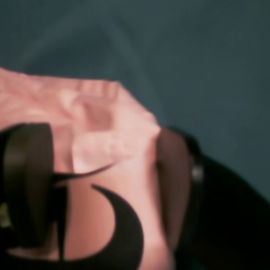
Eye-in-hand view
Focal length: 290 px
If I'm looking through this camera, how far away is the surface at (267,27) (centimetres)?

13.3 cm

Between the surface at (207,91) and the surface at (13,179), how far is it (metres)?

0.100 m

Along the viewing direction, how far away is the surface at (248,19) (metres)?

0.139 m

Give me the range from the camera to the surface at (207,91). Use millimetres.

144 mm

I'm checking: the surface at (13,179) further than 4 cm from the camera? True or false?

True

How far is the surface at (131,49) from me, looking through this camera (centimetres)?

17.6 cm

